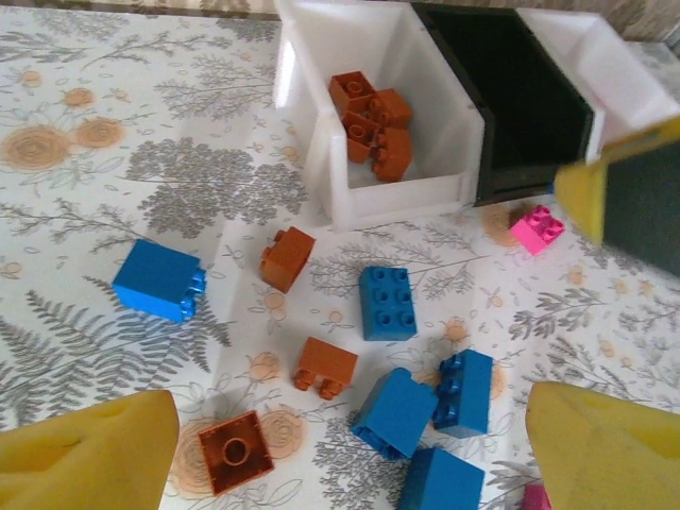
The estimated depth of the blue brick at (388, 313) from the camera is 27 centimeters.
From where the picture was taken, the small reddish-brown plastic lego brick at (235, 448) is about 21 centimeters away.
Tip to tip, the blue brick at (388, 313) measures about 5 centimeters.
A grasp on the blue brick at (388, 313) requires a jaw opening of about 3 centimeters.
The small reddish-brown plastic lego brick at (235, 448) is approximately 3 centimeters in width.
